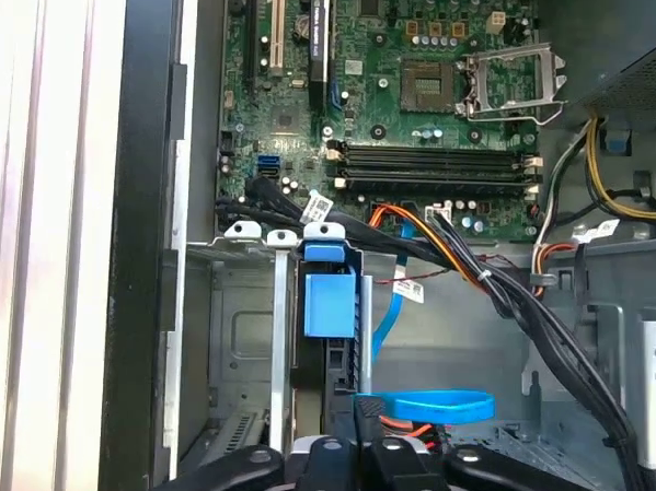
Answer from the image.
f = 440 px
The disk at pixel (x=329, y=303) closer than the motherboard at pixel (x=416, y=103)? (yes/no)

yes

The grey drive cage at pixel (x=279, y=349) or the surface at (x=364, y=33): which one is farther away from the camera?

Farther: the surface at (x=364, y=33)

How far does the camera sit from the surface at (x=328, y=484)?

Approximately 9.4 centimeters.

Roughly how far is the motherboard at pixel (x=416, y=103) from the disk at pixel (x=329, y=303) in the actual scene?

I'd say 21.5 centimeters.

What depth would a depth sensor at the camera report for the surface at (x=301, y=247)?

I'd say 18.5 centimeters.

